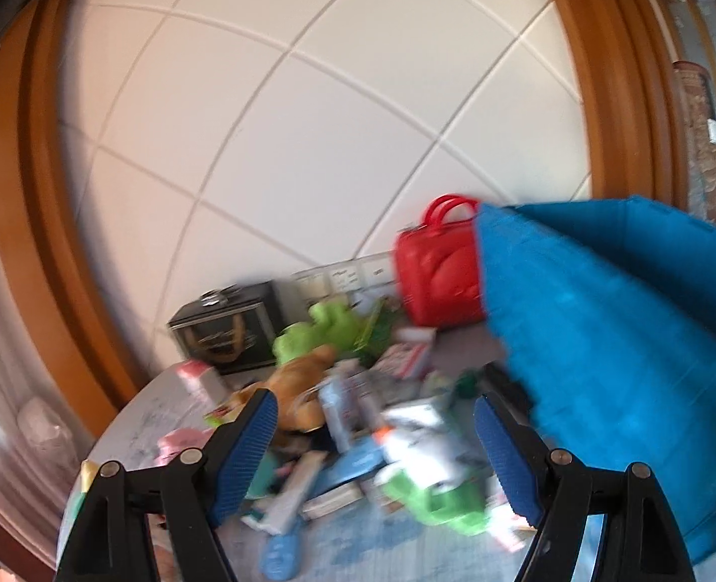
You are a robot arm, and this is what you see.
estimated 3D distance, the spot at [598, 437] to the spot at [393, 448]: 24.4 centimeters
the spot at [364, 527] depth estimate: 31.9 centimeters
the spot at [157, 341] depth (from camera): 80.4 centimeters
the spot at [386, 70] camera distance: 58.2 centimeters
